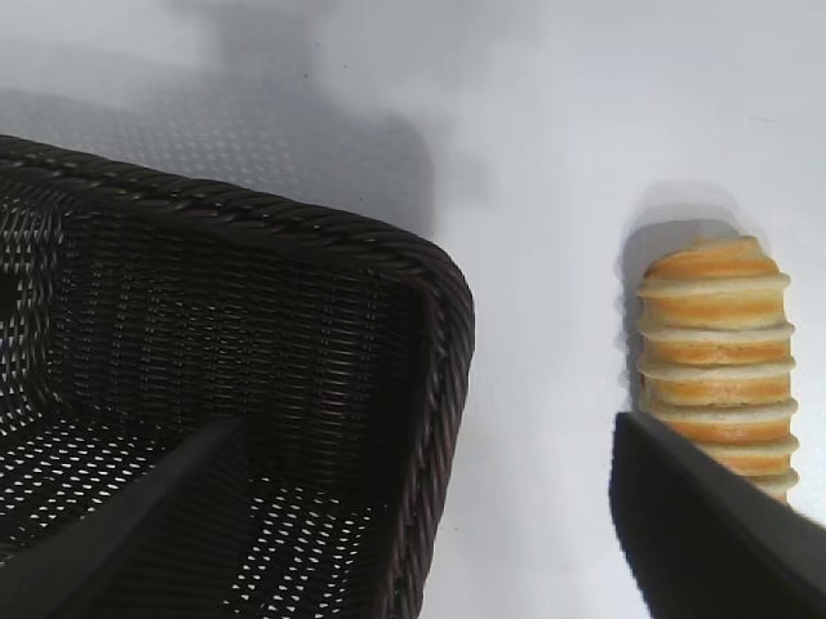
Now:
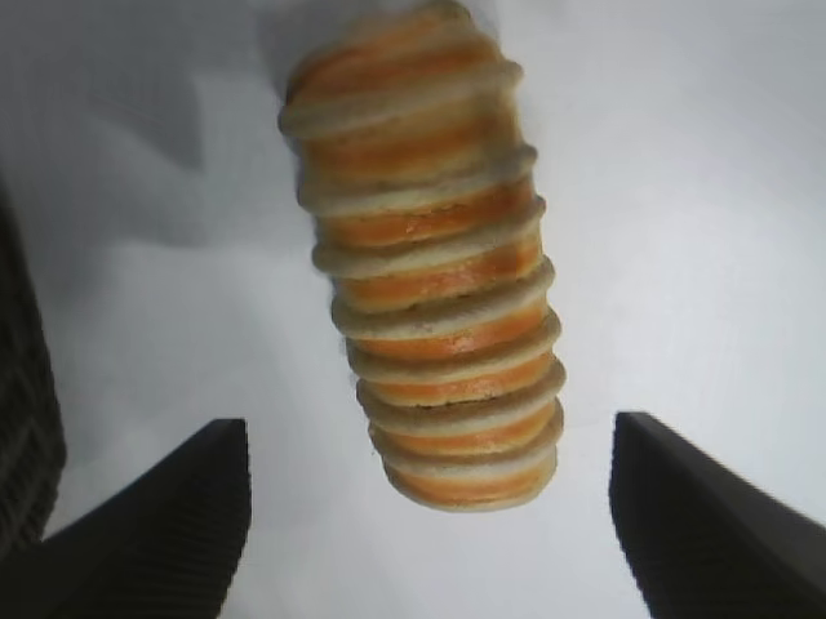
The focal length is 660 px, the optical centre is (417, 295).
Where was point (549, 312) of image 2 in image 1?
[792, 427]
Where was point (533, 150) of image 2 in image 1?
[792, 326]
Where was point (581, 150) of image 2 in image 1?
[810, 337]
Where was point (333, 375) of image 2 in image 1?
hidden
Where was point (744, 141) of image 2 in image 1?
out of view
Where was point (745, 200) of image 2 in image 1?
out of view
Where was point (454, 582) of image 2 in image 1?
out of view
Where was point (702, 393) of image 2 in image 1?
out of view
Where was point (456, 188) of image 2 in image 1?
[751, 336]
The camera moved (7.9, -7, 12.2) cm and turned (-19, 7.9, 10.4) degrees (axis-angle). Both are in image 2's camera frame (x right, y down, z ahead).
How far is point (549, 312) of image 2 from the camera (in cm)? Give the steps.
Match in image 1: (792, 427)
Lens distortion: small
With the camera's turn undone = (792, 427) rotated by (19, -7.9, -10.4) degrees = (678, 147)
Disparity in y = 147 - 312 = -165 px
Pixels from centre = 147 - 295 = -148 px
Depth = (focal length * move down - pixels from centre * move ahead) / disparity = (660 * (-7) - (-148) * 12.2) / (-165) = (-4620 - (-1805.6)) / (-165) = -2814.4 / (-165) = 17.1 cm
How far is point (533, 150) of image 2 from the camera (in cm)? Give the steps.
Match in image 1: (792, 326)
Lens distortion: small
With the camera's turn undone = (792, 326) rotated by (19, -7.9, -10.4) degrees = (676, 47)
Disparity in x = 676 - 533 = 143 px
Pixels from centre = 676 - 417 = 259 px
Depth = (focal length * move right - pixels from centre * move ahead) / disparity = (660 * 7.9 - 259 * 12.2) / 143 = (5214 - 3159.8) / 143 = 2054.2 / 143 = 14.4 cm
